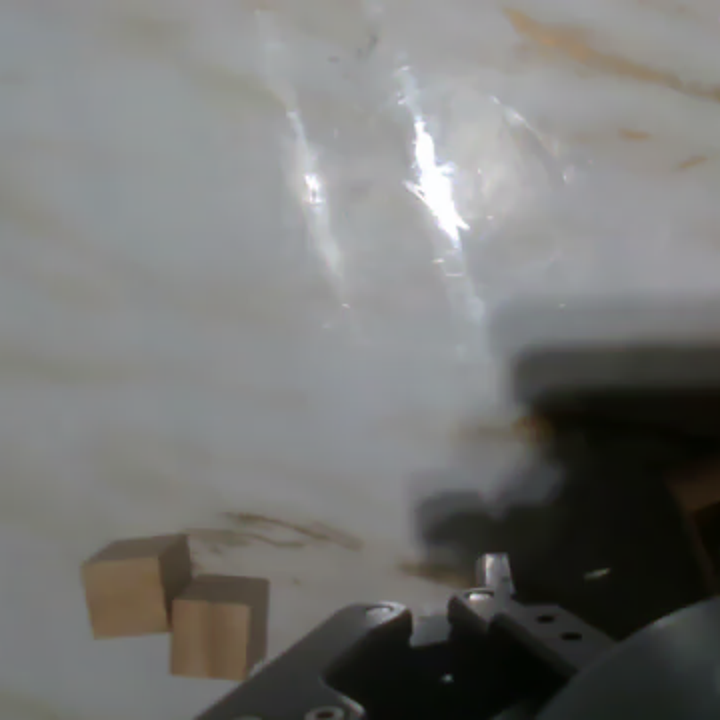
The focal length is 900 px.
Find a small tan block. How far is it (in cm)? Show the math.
Location: (137, 573)
Endpoints: (86, 593), (189, 580)
Size in the image = √((189 − 86)² + (593 − 580)²) = 104 px
Real size ≈ 3.6 cm
Distance from the camera = focal length × real size / size in the image = 900 × 3.6 / 104 = 31.2 cm
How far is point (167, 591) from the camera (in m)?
0.326
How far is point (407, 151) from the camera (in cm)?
33.6
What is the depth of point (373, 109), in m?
0.334
